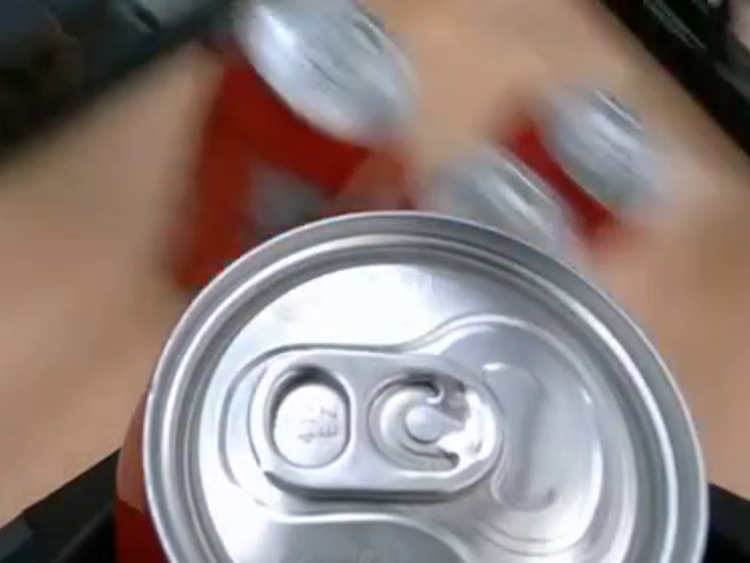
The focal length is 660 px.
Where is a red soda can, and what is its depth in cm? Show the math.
Location: (583, 142)
Opposite edges: (548, 105), (638, 209)
Apparent size = sqrt((638 - 548)^2 + (209 - 105)^2) = 138 px
Actual size ≈ 4.5 cm
Distance from the camera = focal length * actual size / apparent size = 660 * 4.5 / 138 = 21.5 cm
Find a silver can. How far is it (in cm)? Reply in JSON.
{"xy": [484, 190], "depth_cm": 19.3}
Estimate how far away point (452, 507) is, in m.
0.063
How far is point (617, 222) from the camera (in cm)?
21.6
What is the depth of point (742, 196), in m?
0.470
